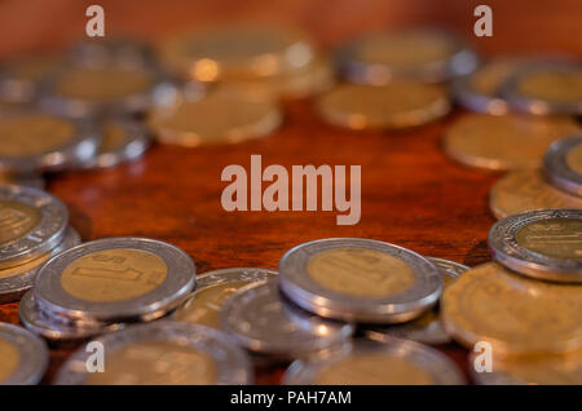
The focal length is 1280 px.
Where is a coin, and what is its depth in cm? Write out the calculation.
Pixel: (162, 357)
Opposite edges: (64, 365), (247, 357)
Apparent size = √((247 - 64)² + (365 - 357)²) = 183 px
Physical size ≈ 2.2 cm
Distance = focal length × physical size / apparent size = 1280 × 2.2 / 183 = 15.4 cm
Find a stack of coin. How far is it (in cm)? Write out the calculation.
Pixel: (106, 287)
Opposite edges: (20, 310), (193, 264)
Apparent size = √((193 - 20)² + (310 - 264)²) = 179 px
Physical size ≈ 2.3 cm
Distance = focal length × physical size / apparent size = 1280 × 2.3 / 179 = 16.4 cm
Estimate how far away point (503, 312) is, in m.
0.156
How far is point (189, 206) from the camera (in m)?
0.191
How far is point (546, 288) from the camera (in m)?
0.159
